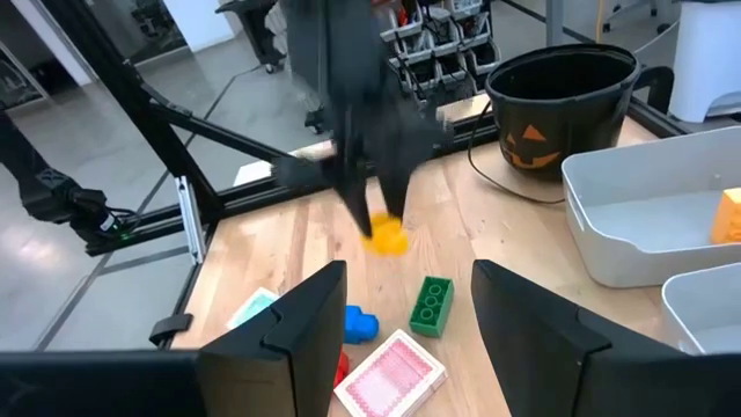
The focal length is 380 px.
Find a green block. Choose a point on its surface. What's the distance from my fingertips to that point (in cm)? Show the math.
Where the fingertips would meet: at (408, 275), depth ≈ 10.9 cm
Green block: at (428, 319), depth ≈ 39.0 cm
Forward = object depth - fingertip depth = 39.0 - 10.9 = 28.1 cm
Right of the fingertips ≈ 4.9 cm
Down from the fingertips ≈ 9.4 cm
Distance = sqrt(forward^2 + right^2 + down^2) = sqrt(28.1^2 + 4.9^2 + 9.4^2) = 30.0 cm
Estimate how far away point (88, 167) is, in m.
3.602
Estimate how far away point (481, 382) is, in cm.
34.7
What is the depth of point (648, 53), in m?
2.341
